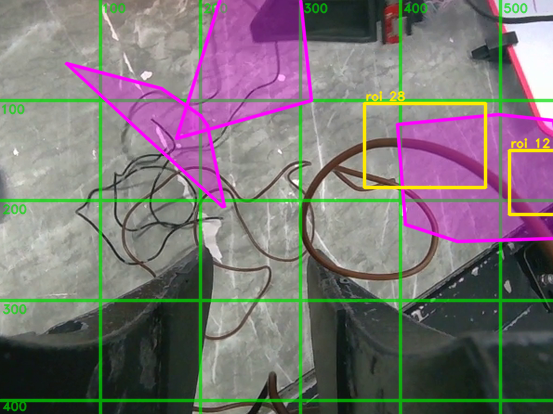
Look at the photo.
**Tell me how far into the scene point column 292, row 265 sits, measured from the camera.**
31.3 cm

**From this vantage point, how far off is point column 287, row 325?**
30.1 cm

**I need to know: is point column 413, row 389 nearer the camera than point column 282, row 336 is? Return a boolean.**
true

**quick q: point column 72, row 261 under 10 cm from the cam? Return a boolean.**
false

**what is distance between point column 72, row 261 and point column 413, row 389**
26.0 cm

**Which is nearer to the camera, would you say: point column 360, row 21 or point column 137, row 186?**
point column 360, row 21

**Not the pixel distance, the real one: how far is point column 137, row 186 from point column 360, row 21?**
18.0 cm

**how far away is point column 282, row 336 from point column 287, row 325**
0.9 cm

